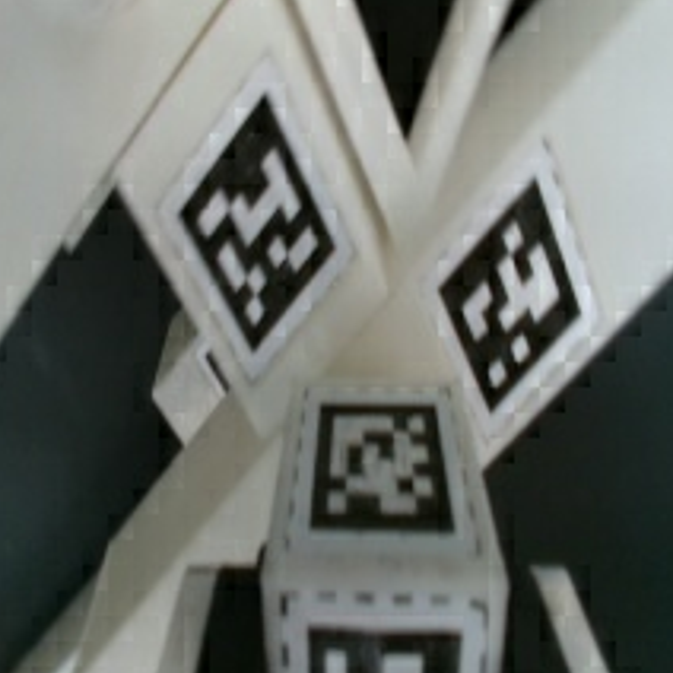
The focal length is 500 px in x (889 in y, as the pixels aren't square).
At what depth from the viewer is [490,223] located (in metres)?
0.09

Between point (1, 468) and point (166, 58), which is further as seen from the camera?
point (1, 468)

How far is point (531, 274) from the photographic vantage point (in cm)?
9.0

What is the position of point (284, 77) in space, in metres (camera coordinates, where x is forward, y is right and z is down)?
(0.081, -0.008, -0.024)

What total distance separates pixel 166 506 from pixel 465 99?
0.09 meters

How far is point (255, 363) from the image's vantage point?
0.309ft

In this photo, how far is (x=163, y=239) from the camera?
0.09 meters

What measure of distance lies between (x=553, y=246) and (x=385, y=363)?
0.105 ft

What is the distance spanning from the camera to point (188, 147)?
0.273ft

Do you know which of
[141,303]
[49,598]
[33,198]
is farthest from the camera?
[49,598]

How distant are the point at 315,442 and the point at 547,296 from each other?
1.85 inches

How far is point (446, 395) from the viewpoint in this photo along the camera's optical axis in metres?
0.09

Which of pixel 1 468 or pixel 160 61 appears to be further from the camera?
pixel 1 468

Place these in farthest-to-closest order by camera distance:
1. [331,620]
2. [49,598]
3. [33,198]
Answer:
[49,598]
[33,198]
[331,620]

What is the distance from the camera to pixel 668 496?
22.8cm

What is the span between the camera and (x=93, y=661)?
111 mm

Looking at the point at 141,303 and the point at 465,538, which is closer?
the point at 465,538

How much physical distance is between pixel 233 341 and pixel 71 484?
0.17m

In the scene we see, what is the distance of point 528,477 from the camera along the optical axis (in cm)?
22.6

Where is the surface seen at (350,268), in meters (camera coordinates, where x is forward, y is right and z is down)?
(0.090, 0.003, -0.007)

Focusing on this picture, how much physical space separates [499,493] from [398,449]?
0.564 feet

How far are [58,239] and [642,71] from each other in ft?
0.32

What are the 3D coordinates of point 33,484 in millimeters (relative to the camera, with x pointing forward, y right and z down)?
(221, -132, 36)
